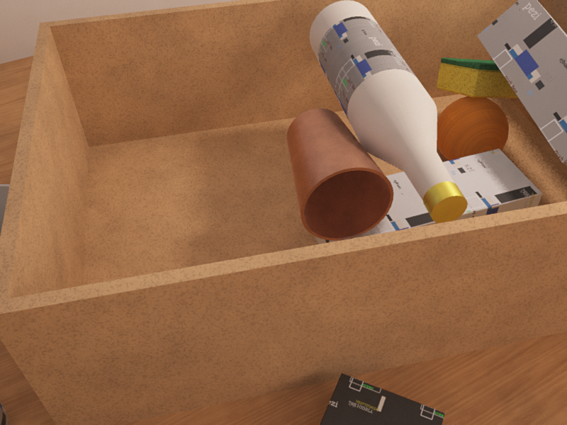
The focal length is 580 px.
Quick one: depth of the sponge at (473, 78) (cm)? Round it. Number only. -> 65
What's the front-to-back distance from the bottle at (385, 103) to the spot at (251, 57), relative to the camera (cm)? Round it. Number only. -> 20
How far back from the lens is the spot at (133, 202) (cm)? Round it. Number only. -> 67
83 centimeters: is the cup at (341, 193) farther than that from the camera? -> No
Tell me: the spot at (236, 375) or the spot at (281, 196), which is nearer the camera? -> spot at (236, 375)
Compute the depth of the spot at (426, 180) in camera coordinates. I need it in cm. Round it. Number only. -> 46
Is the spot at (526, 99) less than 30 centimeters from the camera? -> No
